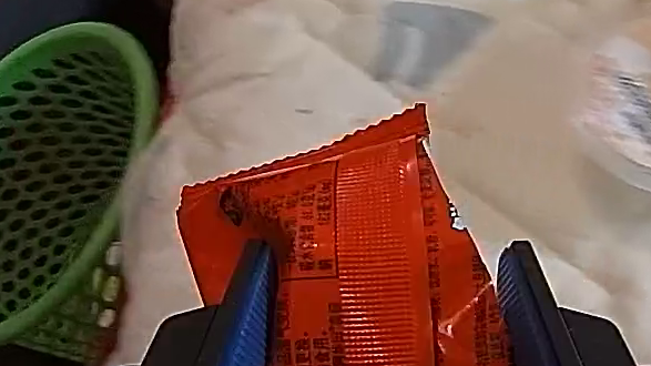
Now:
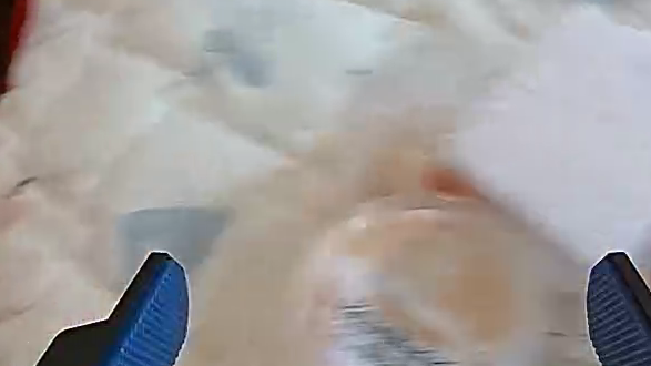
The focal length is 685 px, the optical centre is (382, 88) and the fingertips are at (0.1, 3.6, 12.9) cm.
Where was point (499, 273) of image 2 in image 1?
out of view
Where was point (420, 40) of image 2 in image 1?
out of view
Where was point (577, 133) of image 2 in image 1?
out of view
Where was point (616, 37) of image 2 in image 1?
out of view
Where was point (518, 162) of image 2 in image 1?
out of view
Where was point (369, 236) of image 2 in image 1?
[644, 29]
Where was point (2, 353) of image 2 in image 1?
[223, 112]
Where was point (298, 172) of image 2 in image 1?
out of view
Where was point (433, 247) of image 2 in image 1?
out of view
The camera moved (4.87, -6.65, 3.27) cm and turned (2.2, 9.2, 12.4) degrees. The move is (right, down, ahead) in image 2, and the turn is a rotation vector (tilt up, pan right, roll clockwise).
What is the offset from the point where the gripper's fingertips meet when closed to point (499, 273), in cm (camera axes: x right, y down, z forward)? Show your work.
In image 1: out of view, so can't triangulate
Depth by eye ≈ 17.9 cm
Right of the camera ≈ 3.2 cm
Down from the camera ≈ 5.0 cm
From the fingertips = (right, down, depth) - fingertips = (3.2, 5.0, 17.9) - (0.1, 3.6, 12.9) = (3.1, 1.4, 5.0) cm
Would closing now pinch that exact spot? no
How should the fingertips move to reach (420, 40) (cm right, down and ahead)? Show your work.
In image 1: out of view, so can't triangulate
Depth by eye ≈ 27.8 cm
Right of the camera = (x - centre x) * depth / focal length = (420 - 382) * 27.8 / 685 = 1.5 cm
Down from the camera = (y - centre y) * depth / focal length = (40 - 88) * 27.8 / 685 = -1.9 cm
From the fingertips = (right, down, depth) - fingertips = (1.5, -1.9, 27.8) - (0.1, 3.6, 12.9) = (1.4, -5.5, 14.9) cm
Would closing now pinch that exact spot? no
